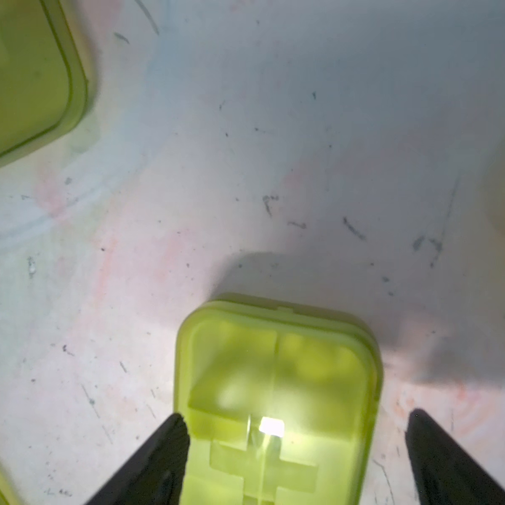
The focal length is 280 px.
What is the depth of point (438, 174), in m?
0.093
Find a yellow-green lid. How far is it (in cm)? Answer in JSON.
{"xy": [279, 379], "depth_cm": 9.7}
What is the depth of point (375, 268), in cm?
10.2
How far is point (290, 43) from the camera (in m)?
0.092
